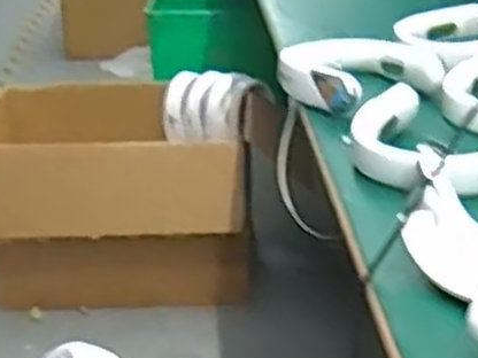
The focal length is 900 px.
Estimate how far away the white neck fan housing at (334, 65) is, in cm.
126.6
